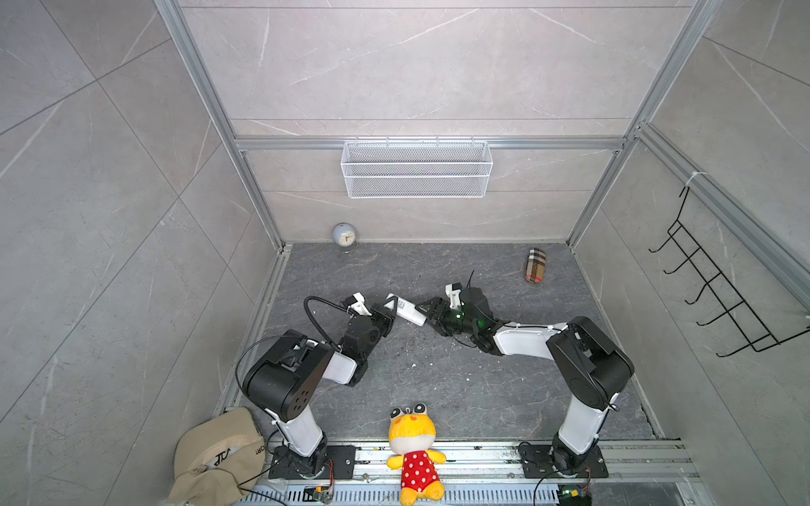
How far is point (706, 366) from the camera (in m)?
0.722
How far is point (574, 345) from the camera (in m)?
0.512
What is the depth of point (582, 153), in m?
0.984
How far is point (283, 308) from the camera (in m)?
1.039
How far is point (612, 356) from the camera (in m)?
0.514
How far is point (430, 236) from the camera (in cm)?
125.1
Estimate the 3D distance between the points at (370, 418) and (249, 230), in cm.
72.1
